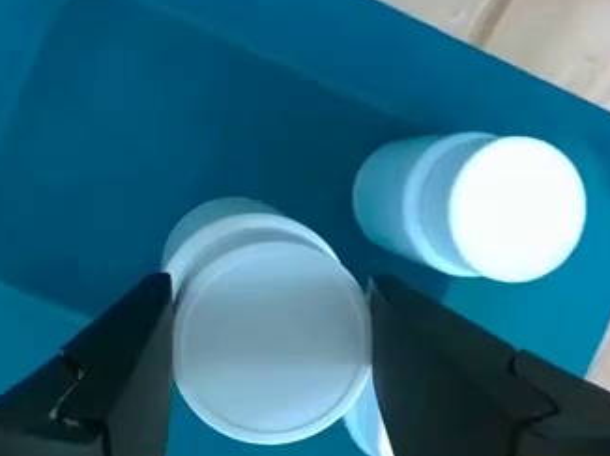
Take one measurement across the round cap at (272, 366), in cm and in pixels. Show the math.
Real size ≈ 3.4 cm
Edges: (272, 243), (272, 443)
Size in the image = 443 − 243 = 200 px
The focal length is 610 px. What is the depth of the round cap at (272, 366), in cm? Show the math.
Depth = focal length × real size / size in the image = 610 × 3.4 / 200 = 10.4 cm
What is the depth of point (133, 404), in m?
0.07
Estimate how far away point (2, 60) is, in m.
0.18
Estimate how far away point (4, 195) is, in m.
0.21
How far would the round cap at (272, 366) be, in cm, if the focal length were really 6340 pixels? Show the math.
Depth = focal length × real size / size in the image = 6340 × 3.4 / 200 = 107.8 cm
